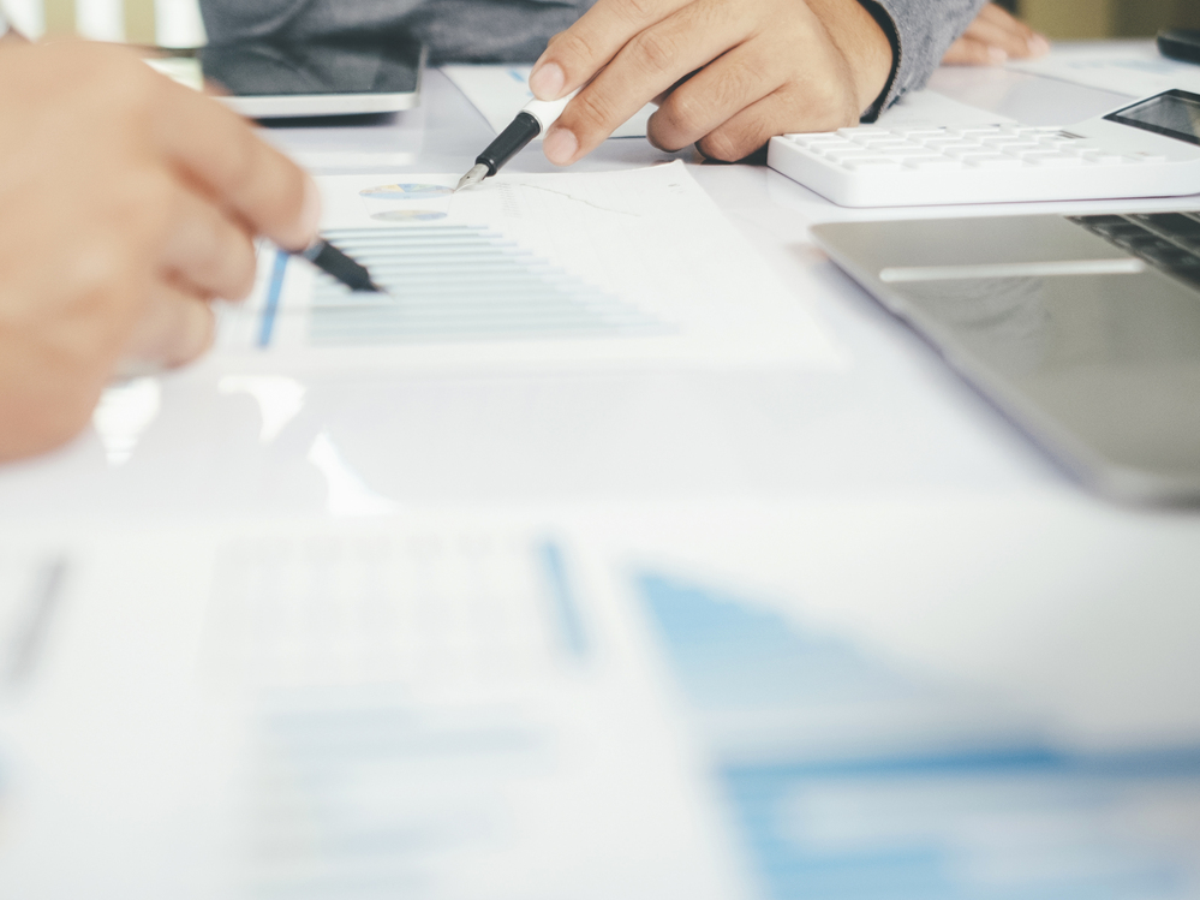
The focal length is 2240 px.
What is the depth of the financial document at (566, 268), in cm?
66.9
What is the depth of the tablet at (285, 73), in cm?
101.4
